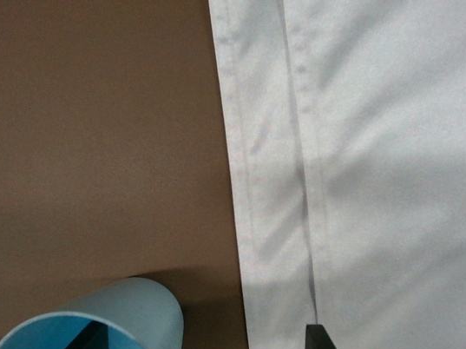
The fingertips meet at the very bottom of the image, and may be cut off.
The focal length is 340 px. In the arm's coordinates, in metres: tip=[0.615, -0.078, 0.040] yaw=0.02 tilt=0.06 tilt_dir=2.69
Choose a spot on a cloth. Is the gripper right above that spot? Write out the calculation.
Cloth: pixel (363, 106)
Going straight down, the gripper lands at: (215, 307)
Offset right in the image: about 0.088 m
Offset up in the image: about 0.119 m
Image right, in the arm's axes = (cos(yaw), sin(yaw)) = (cos(0.02), sin(0.02)) = (1.000, 0.020)
Image up, in the arm's axes = (-sin(yaw), cos(yaw)) = (-0.020, 1.000)
Move = offset right * image right + offset up * image up = 0.088 * (1.000, 0.020) + 0.119 * (-0.020, 1.000) = (0.086, 0.121) m
Goal = tip + move = (0.615, -0.078) + (0.086, 0.121) = (0.701, 0.043) m
Distance to move = sqrt(0.086^2 + 0.121^2) = 0.148 m
Lined up (within 0.02 m)? 0.148 >= 0.02, so no
